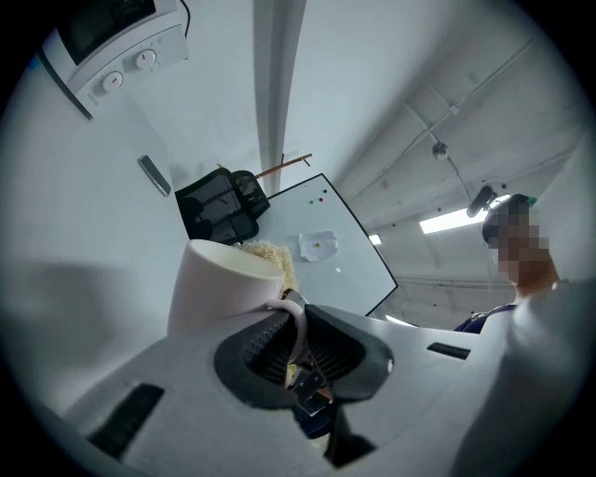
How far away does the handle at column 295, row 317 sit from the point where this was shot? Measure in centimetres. 9.6 cm
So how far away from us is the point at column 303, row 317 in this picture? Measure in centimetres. 9.7 cm
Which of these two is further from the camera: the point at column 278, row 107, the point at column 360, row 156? the point at column 360, row 156
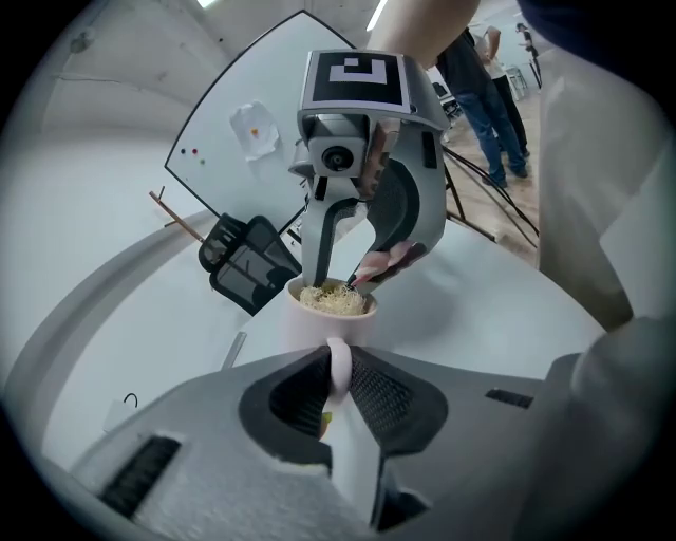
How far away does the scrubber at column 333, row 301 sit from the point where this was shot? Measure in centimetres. 11.9 cm
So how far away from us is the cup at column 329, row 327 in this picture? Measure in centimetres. 11.3 cm
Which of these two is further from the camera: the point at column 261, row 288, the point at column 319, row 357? the point at column 261, row 288
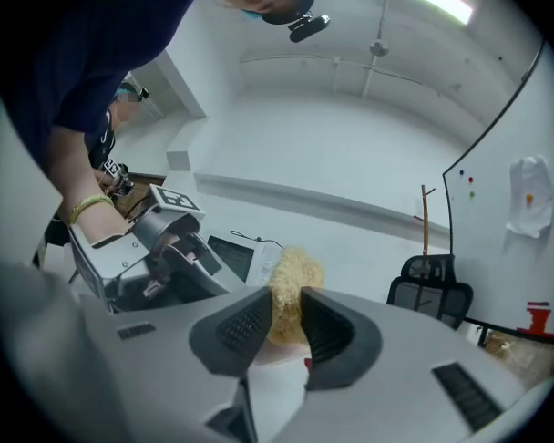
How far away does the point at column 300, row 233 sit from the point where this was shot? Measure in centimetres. 107.7 cm
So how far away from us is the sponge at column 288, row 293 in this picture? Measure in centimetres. 10.4 cm
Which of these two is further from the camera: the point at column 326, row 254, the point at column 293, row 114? the point at column 293, row 114
